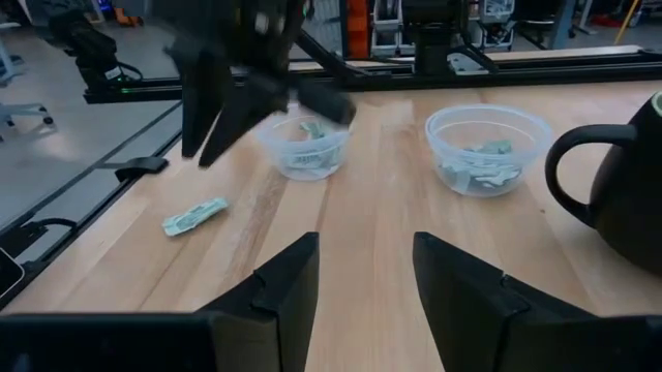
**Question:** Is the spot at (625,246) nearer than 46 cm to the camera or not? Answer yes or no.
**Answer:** Yes.

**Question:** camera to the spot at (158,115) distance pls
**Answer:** About 288.0 cm.

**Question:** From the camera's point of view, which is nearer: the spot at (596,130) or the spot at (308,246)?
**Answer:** The spot at (308,246).

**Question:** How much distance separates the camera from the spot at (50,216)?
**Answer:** About 30.3 cm.

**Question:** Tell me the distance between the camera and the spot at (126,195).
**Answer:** About 36.3 cm.

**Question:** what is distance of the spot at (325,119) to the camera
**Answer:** About 21.3 cm.

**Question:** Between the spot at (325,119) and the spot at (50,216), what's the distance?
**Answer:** About 27.9 cm.

